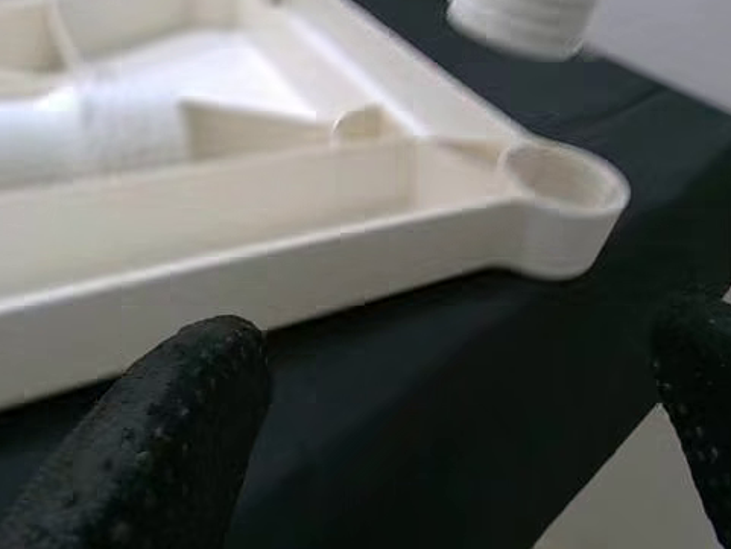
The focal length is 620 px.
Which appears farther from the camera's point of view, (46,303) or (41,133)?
(41,133)

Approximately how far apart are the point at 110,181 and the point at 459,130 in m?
0.17

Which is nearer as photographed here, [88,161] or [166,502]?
[166,502]

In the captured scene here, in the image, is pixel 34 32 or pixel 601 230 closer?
pixel 601 230

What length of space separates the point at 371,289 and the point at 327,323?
0.02 m

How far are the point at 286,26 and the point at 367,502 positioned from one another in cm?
31.1

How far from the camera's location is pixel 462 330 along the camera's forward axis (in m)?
0.21

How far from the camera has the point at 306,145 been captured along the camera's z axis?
0.844 ft

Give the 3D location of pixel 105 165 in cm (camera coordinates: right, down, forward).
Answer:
(-8.2, -3.5, 20.5)

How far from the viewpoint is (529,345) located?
0.754 ft

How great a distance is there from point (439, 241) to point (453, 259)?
1.3 cm

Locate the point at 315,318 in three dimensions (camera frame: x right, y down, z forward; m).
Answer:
(-0.016, 0.014, 0.204)

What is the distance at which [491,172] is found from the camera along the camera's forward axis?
244mm

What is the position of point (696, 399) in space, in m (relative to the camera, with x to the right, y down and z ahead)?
(0.047, 0.018, 0.083)

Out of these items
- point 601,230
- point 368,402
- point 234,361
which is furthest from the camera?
point 601,230

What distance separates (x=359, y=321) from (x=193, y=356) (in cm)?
12.9

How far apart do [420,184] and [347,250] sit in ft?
0.23

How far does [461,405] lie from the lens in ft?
0.67

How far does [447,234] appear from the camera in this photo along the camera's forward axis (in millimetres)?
208

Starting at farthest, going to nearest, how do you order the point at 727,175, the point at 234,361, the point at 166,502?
the point at 727,175
the point at 234,361
the point at 166,502

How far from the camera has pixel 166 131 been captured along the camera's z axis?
0.22m

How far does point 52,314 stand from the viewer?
14.7 centimetres

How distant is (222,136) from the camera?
9.53 inches
